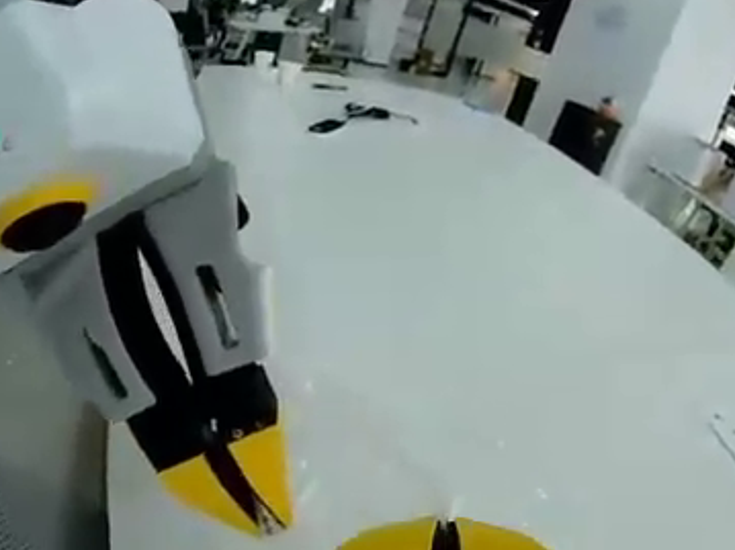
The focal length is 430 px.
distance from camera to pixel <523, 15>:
5.2 m
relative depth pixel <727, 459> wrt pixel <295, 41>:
-3.8 m
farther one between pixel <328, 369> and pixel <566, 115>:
Pixel <566, 115>
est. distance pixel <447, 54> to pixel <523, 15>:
1.3 m
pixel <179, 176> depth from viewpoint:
0.1 m
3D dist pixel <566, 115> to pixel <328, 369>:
2.6 m
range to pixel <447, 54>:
5.6 m
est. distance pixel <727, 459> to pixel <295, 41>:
4.9 m
